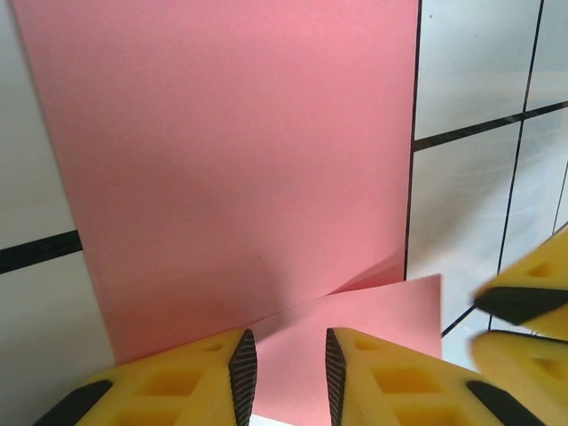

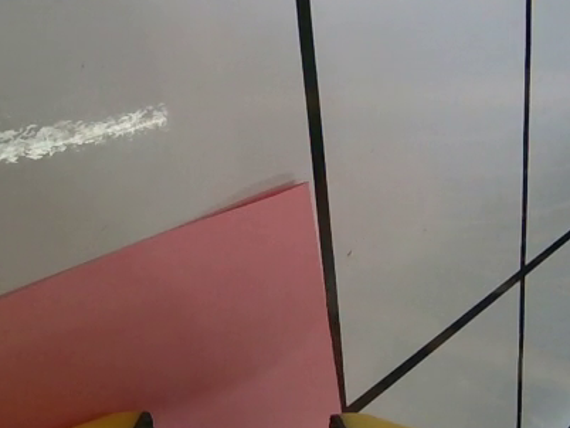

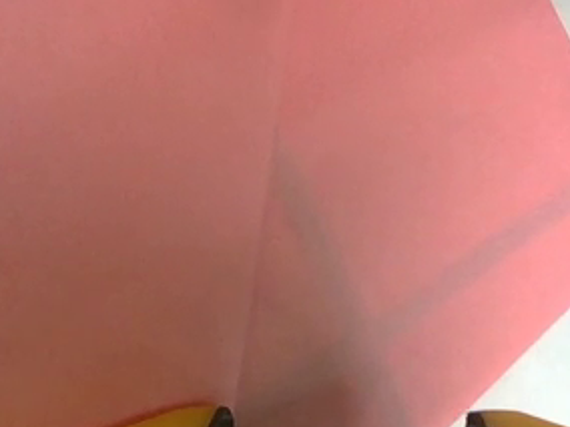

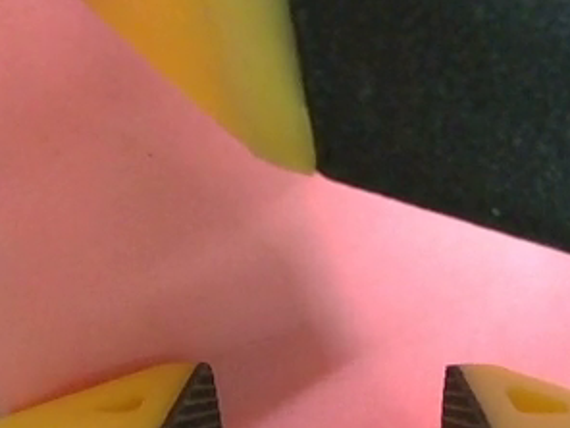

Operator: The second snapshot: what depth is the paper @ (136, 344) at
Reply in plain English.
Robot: The image puts the paper @ (136, 344) at a depth of 90 millimetres.
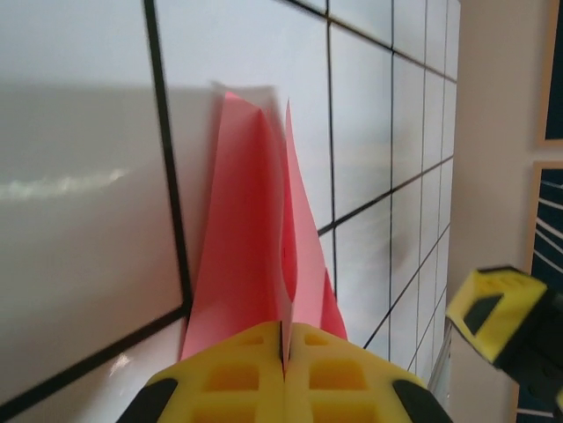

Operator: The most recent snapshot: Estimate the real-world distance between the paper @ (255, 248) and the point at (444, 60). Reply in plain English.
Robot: The direct distance between the paper @ (255, 248) and the point at (444, 60) works out to 380 millimetres.
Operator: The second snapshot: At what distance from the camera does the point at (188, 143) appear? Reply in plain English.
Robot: The distance between the lens and the point at (188, 143) is 93 millimetres.
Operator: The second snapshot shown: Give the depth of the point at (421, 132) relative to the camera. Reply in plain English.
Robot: The camera is separated from the point at (421, 132) by 143 millimetres.
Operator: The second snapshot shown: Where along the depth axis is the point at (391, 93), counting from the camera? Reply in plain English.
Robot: The depth of the point at (391, 93) is 132 millimetres.
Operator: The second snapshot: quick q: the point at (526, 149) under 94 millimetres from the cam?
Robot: No
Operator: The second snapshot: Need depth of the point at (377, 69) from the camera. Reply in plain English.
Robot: Looking through the camera, the point at (377, 69) is about 127 millimetres away.
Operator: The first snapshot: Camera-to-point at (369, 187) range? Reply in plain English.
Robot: The camera is separated from the point at (369, 187) by 110 millimetres.
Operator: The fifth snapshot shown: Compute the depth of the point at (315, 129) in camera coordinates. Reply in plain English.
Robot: From the lens, the point at (315, 129) is about 160 millimetres away.
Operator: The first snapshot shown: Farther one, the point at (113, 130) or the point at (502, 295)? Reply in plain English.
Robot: Given the point at (113, 130) and the point at (502, 295), the farther one from the lens is the point at (502, 295).
